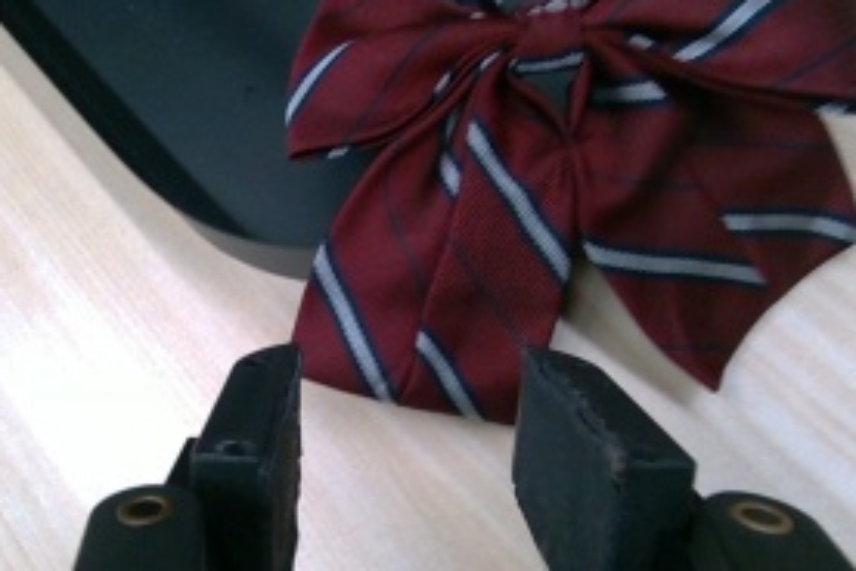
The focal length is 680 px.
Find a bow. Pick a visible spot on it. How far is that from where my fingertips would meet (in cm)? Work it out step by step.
Where the fingertips would meet: at (396, 386), depth ≈ 11.2 cm
Bow: at (593, 125), depth ≈ 15.6 cm
Forward = object depth − fingertip depth = 15.6 − 11.2 = 4.4 cm
Right of the fingertips ≈ 4.9 cm
Down from the fingertips ≈ -5.8 cm
Straight-line distance = √(forward² + right² + down²) = √(4.4² + 4.9² + (-5.8)²) = 8.8 cm
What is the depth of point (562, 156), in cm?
15.6
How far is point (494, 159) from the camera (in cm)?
15.7
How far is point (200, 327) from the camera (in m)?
0.204
